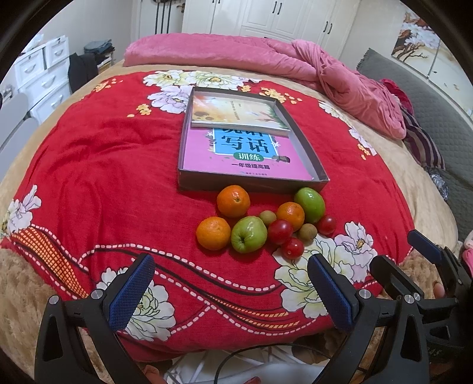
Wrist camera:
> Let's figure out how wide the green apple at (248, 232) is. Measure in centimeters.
4.4
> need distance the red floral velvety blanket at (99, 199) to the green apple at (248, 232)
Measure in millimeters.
200
